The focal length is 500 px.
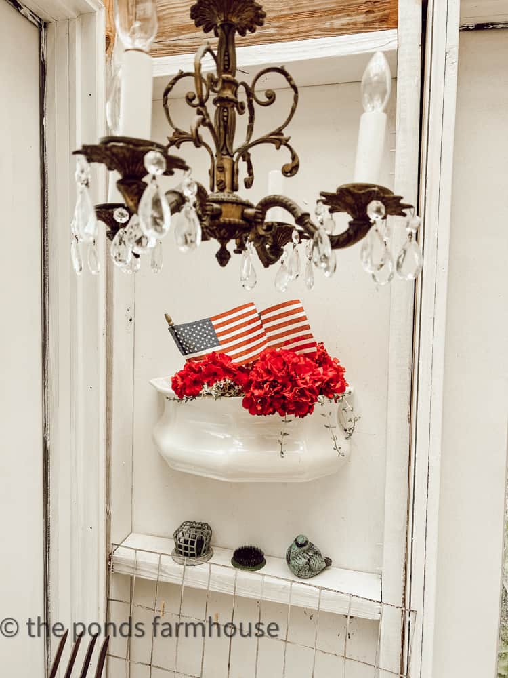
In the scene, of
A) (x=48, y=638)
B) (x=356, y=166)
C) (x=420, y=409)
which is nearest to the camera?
(x=356, y=166)

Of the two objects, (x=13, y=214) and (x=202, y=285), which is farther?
(x=202, y=285)

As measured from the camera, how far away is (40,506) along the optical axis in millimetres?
1254

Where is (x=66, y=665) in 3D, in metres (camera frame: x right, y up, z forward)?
(-0.50, -0.86, 1.32)

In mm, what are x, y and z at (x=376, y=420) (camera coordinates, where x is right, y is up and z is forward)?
(317, -211, 1290)

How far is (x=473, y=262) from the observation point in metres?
1.16

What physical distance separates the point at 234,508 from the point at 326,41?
1.21 metres

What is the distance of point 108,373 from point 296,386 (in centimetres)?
56

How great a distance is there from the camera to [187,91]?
1326 mm

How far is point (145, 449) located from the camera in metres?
1.46

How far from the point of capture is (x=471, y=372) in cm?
117

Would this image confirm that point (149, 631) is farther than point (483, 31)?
Yes

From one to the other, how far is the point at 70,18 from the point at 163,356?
0.87m

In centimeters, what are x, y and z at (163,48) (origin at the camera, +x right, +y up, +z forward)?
(-23, 74, 127)

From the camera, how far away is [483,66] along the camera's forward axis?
44.9 inches

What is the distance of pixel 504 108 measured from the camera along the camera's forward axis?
44.8 inches

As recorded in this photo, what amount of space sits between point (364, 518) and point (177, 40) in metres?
1.32

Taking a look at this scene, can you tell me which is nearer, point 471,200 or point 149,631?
point 471,200

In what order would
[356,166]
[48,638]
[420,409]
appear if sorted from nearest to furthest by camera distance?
1. [356,166]
2. [420,409]
3. [48,638]

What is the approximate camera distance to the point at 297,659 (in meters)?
1.35

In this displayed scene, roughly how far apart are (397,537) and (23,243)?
110cm

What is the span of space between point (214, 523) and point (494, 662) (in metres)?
0.76

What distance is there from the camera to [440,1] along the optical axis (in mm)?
986
